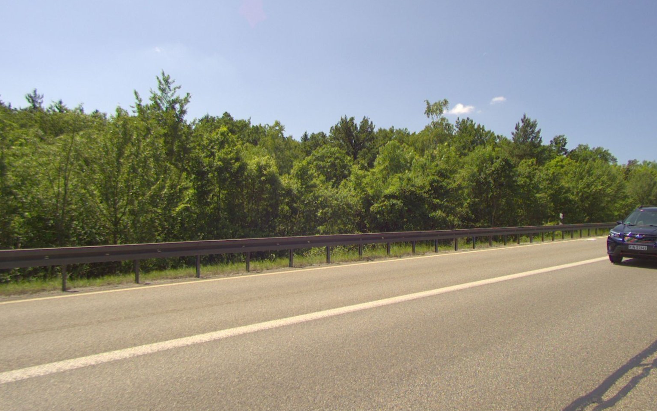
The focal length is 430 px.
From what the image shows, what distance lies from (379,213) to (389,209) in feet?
1.94

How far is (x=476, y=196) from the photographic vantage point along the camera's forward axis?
35044mm

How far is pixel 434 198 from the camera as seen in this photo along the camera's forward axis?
75.4 feet

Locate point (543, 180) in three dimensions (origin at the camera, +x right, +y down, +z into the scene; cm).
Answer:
(1798, -198, 3602)

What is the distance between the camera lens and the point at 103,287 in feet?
26.9

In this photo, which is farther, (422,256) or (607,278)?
(422,256)

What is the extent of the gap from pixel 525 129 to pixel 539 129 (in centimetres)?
137

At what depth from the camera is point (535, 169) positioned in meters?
38.8

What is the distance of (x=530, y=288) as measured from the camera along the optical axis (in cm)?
835

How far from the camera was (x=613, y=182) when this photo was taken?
43.3 metres

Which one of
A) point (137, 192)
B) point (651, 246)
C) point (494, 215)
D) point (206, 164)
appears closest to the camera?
point (651, 246)

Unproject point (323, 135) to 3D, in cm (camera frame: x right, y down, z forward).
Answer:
(-74, -943, 5995)

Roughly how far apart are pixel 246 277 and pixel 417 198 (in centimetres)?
1581

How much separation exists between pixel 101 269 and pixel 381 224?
13.1 meters

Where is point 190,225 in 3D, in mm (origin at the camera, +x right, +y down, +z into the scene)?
(-6841, 940, 21158)

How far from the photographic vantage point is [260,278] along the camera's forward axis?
9060mm

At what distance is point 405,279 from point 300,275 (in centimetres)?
233

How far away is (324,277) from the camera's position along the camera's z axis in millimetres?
9296

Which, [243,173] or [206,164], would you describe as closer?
[206,164]

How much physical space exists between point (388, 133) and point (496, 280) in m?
55.1

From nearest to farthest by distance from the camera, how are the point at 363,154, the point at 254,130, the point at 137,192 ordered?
the point at 137,192 < the point at 254,130 < the point at 363,154

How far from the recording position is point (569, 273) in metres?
10.3

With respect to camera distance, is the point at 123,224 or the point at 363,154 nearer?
the point at 123,224
